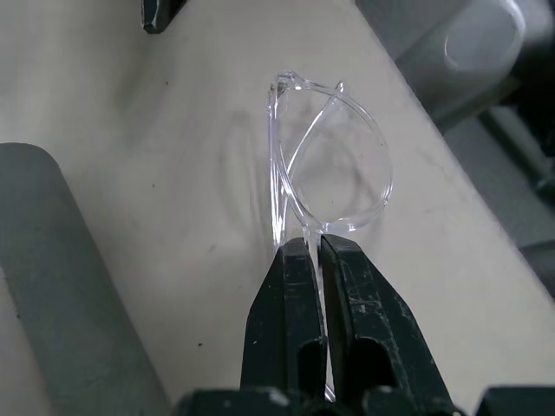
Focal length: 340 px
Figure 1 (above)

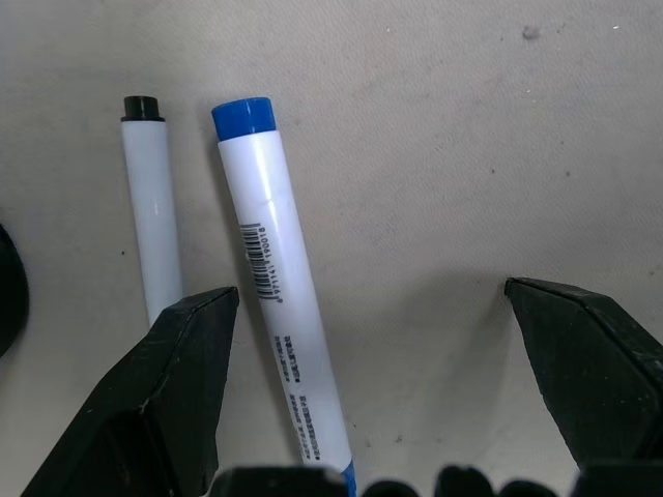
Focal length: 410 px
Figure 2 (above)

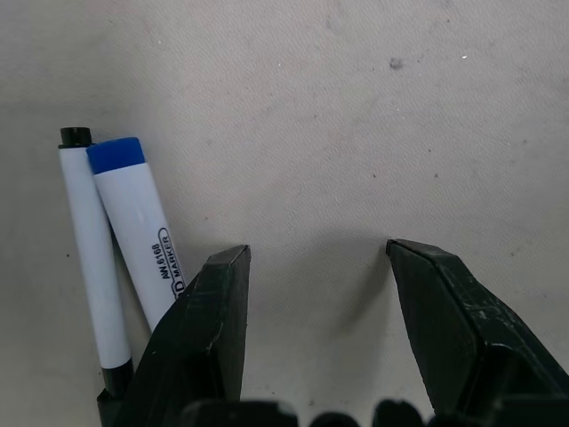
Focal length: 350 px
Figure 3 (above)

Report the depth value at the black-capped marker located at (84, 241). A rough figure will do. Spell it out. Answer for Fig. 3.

Four inches.

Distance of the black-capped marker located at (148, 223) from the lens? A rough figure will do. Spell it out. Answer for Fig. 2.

Four inches.

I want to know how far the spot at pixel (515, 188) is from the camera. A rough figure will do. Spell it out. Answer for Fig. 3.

Four inches.

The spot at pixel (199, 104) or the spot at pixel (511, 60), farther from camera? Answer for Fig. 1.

The spot at pixel (511, 60).

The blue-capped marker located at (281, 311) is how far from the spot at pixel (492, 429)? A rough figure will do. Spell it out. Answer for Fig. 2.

Three inches.

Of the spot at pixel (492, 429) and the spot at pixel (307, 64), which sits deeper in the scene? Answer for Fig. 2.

The spot at pixel (492, 429).

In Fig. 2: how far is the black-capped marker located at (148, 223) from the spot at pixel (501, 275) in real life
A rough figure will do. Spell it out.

Three inches.

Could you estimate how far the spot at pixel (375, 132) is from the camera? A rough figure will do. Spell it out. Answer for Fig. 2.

Four inches.

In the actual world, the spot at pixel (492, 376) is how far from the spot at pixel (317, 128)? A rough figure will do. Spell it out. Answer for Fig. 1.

Four inches.

